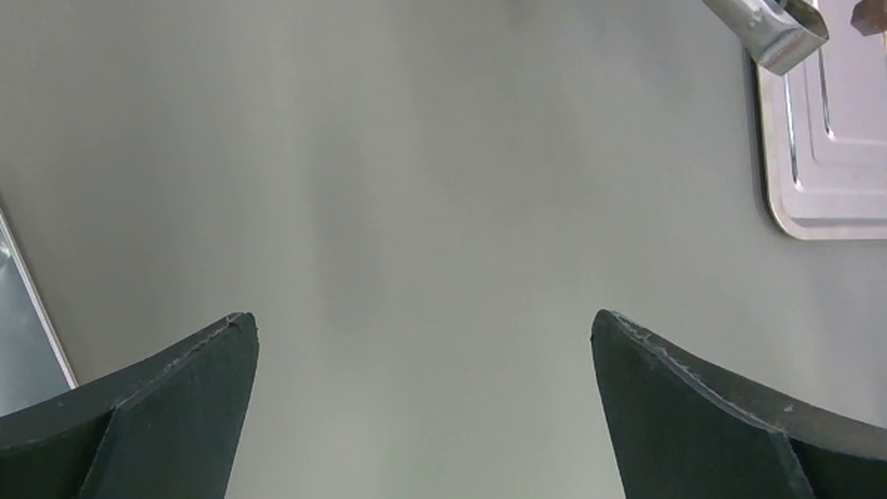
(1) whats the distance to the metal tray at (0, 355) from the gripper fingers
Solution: 9.3 inches.
